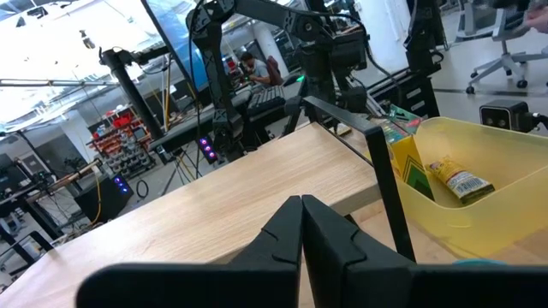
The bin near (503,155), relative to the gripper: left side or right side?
Right
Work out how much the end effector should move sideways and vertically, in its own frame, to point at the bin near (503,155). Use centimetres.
22.8 cm right, then 4.2 cm down
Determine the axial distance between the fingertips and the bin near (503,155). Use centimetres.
17.7 cm
